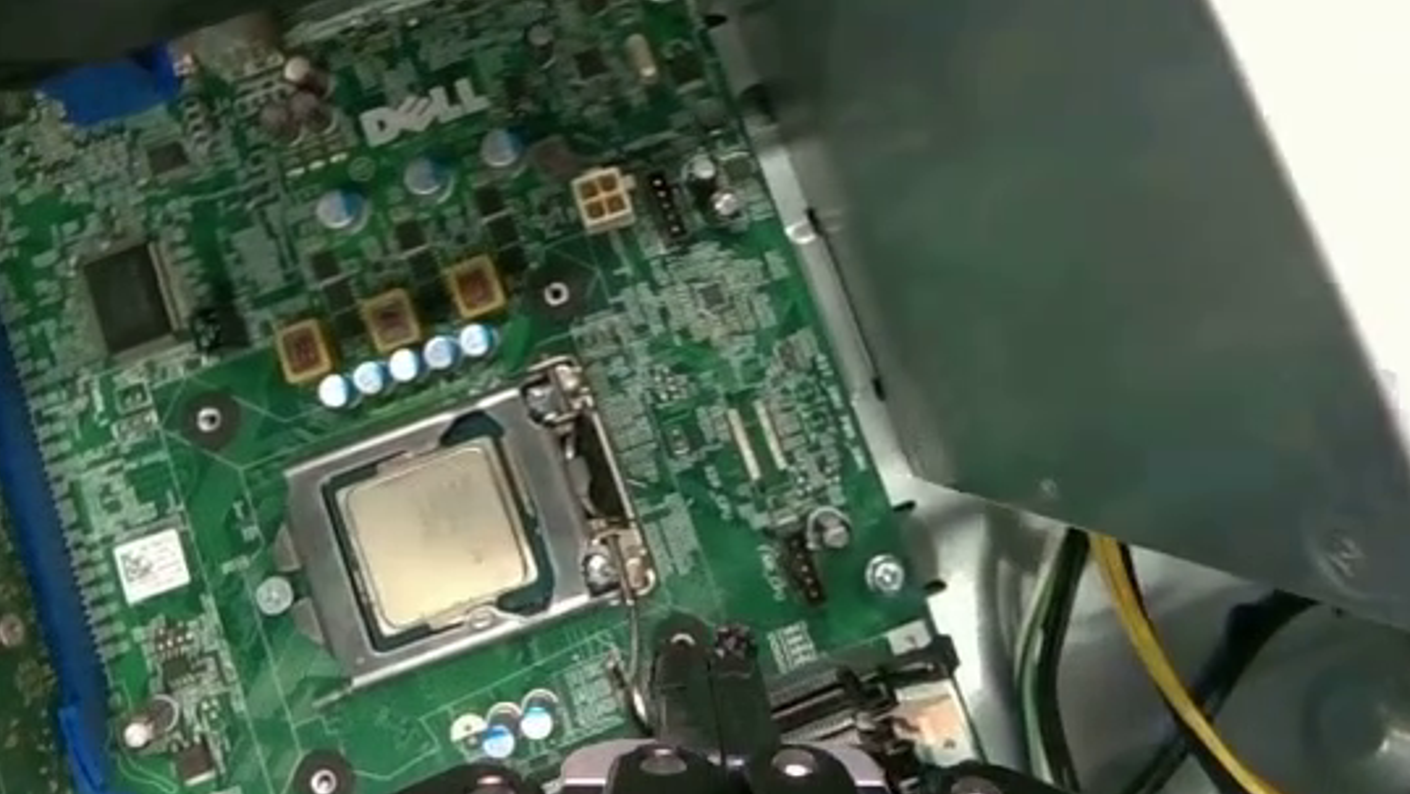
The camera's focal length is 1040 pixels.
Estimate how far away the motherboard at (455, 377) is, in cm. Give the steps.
Real size ≈ 16.2 cm
Edges: (19, 534), (796, 255)
Size in pixels = √((796 - 19)² + (534 - 255)²) = 826 px
Distance = focal length × real size / size in pixels = 1040 × 16.2 / 826 = 20.4 cm
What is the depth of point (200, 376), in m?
0.212
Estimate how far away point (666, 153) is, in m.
0.220
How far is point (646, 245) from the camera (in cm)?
21.8
